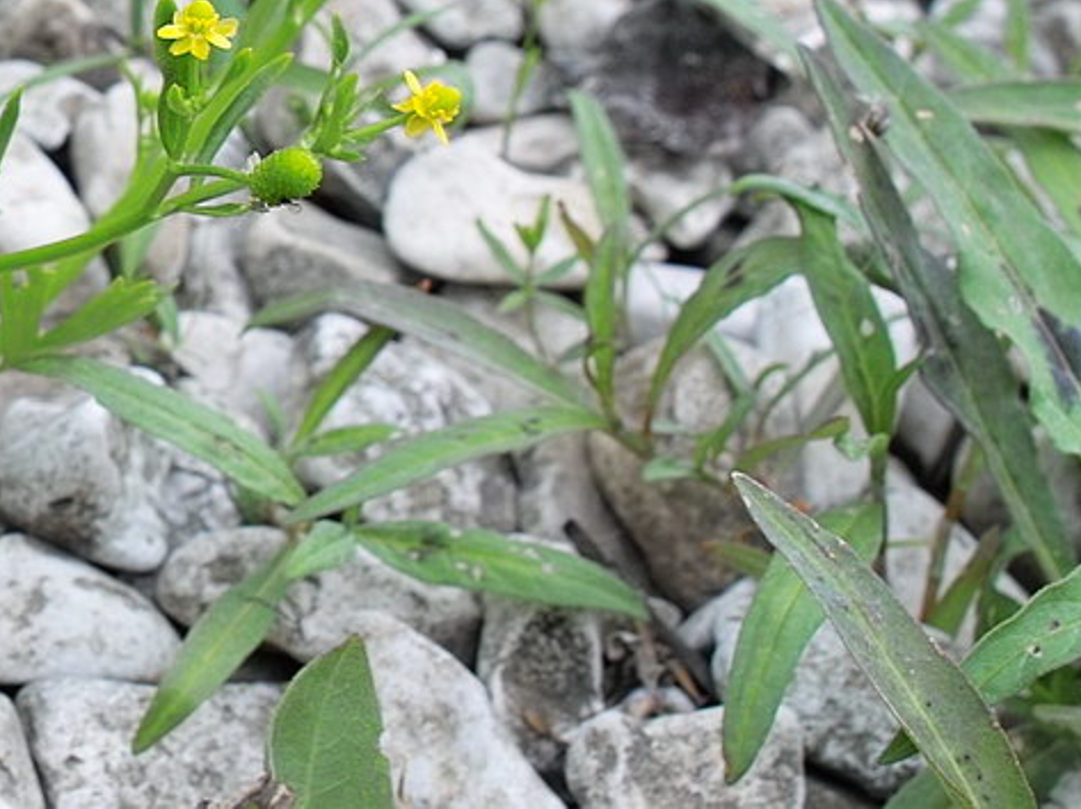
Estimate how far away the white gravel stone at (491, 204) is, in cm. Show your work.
Opposite edges: (383, 213), (597, 213)
Actual span ≈ 2.8 cm
Span in pixels = 597 − 383 = 214 px
Focal length ≈ 6690 px
Depth = focal length × actual span ÷ span in pixels = 6690 × 2.8 ÷ 214 = 87.5 cm
